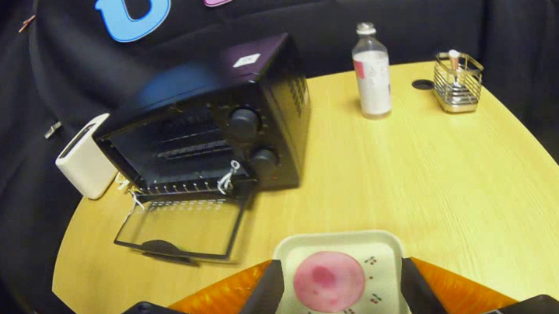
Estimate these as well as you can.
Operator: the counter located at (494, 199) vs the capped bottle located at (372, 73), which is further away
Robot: That's the capped bottle.
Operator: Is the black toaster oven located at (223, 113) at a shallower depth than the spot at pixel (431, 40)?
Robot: Yes
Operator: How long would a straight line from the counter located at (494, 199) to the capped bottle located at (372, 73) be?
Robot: Roughly 29.3 cm in a straight line.
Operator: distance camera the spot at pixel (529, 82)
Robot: 51.3 cm, roughly.
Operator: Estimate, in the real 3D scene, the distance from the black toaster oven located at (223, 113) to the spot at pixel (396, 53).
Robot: Around 66.9 cm.
